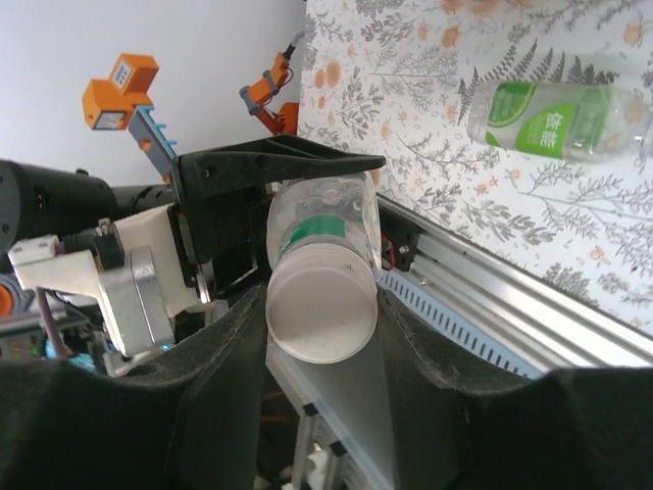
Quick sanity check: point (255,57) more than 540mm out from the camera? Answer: yes
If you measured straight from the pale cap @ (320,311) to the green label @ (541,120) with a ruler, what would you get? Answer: approximately 277mm
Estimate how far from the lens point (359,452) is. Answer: approximately 743mm
